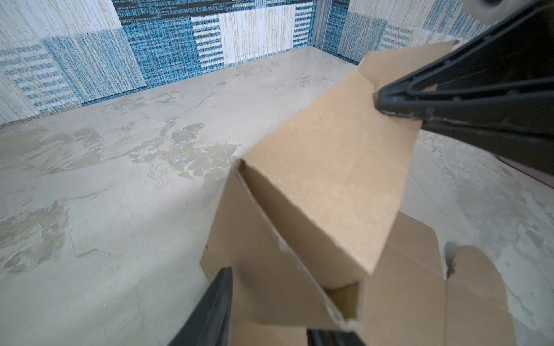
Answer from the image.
[request] how far is the point at (230, 30) from the point at (110, 49) in real life
No need to be exact. Tell me briefly.
[reply] Approximately 270 millimeters.
[request] At what distance from the camera does the point at (230, 30) appear? No need to be exact. Tell me briefly.
[reply] Somewhere near 500 millimeters.
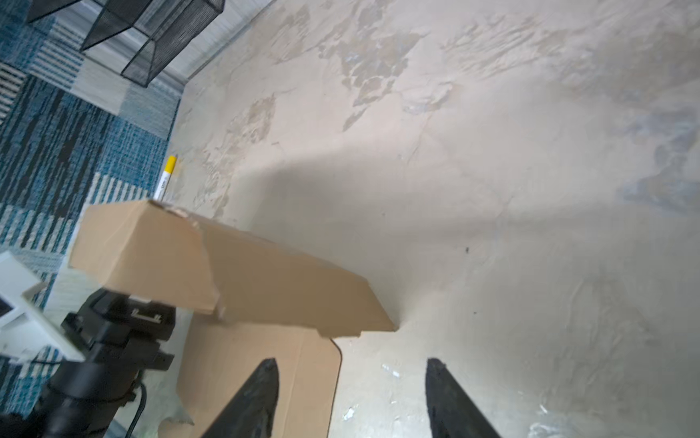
[request] how far is the point at (121, 390) from the point at (409, 39) in real life
No need to be exact. Tell me briefly.
[reply] Approximately 431 millimeters.
[request] At what distance from the camera does the point at (423, 119) appear? No need to be exact. Tell me briefly.
[reply] Somewhere near 252 millimeters.
